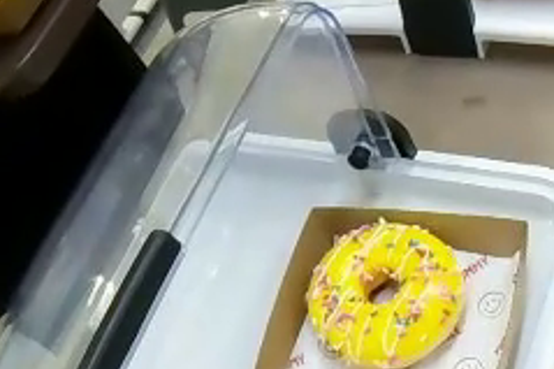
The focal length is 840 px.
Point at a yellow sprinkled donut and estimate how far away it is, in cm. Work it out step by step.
Position in the image: (376, 335)
Edge pixels: (307, 294), (462, 294)
Span in pixels = 462 - 307 = 155 px
True span: about 9.3 cm
Distance from the camera = focal length * true span / span in pixels = 840 * 9.3 / 155 = 50.4 cm
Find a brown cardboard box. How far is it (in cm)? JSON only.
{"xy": [1, 10], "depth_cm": 48.7}
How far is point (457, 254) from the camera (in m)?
0.514
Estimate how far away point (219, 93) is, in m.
0.393
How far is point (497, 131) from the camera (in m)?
0.561
